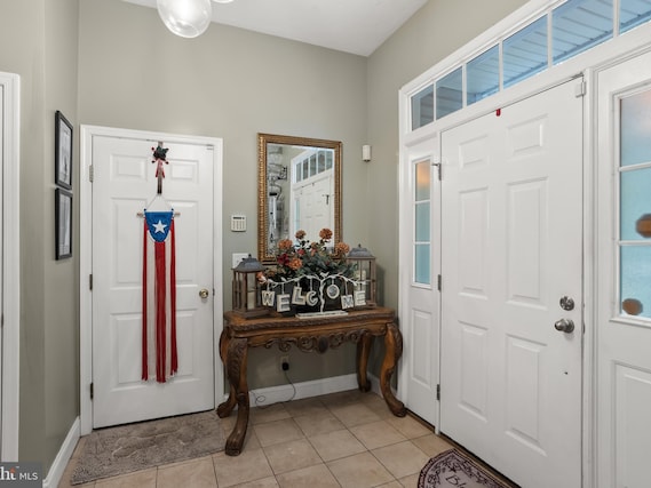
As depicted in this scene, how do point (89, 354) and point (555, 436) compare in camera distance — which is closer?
point (555, 436)

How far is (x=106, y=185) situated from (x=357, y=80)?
2264 millimetres

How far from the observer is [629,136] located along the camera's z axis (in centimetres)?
149

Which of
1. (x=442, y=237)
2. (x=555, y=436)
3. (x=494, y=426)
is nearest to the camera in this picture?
(x=555, y=436)

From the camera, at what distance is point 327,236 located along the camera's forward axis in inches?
113

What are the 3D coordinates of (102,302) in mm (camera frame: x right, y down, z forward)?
(-1568, 410, 2619)

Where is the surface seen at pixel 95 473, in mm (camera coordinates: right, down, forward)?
(-1292, 1293, 2095)

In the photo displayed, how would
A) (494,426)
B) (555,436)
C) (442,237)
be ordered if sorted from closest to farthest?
(555,436) → (494,426) → (442,237)

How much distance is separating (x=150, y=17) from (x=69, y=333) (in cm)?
227

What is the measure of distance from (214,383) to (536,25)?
10.2 ft

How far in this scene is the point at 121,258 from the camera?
266 centimetres

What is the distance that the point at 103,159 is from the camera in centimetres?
260

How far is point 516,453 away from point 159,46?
138 inches

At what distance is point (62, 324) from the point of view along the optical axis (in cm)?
224

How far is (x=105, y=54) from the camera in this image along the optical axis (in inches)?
102

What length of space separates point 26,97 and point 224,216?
1370mm

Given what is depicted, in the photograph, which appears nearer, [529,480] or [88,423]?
[529,480]

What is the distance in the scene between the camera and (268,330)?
248cm

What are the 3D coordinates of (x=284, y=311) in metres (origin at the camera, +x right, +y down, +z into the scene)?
(-0.29, 0.48, 2.65)

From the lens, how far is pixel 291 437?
2509 mm

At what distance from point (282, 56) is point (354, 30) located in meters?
0.63

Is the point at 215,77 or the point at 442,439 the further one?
the point at 215,77

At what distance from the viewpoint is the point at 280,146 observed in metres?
3.09
